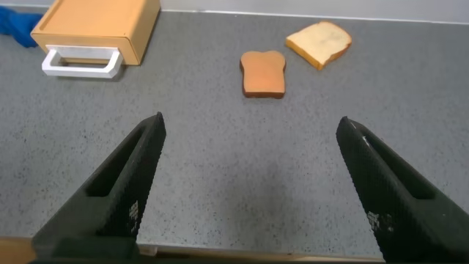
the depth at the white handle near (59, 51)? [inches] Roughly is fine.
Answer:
19
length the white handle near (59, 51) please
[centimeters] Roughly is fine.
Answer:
15
